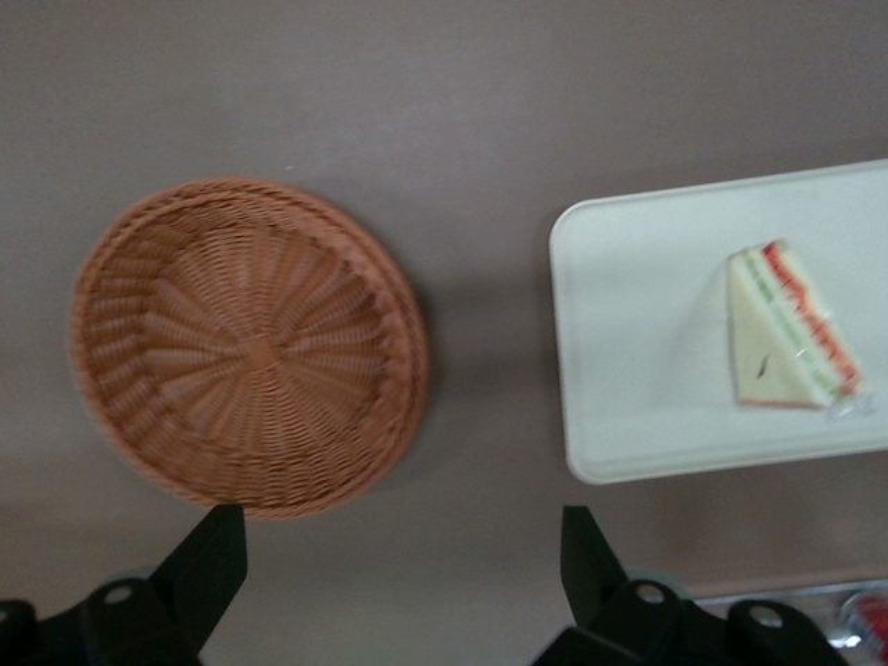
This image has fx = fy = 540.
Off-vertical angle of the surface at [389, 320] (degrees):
30
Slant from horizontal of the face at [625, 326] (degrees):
1
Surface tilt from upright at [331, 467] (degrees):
34
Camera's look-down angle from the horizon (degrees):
75
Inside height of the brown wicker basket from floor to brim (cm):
4.5
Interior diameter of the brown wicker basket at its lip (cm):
27.2
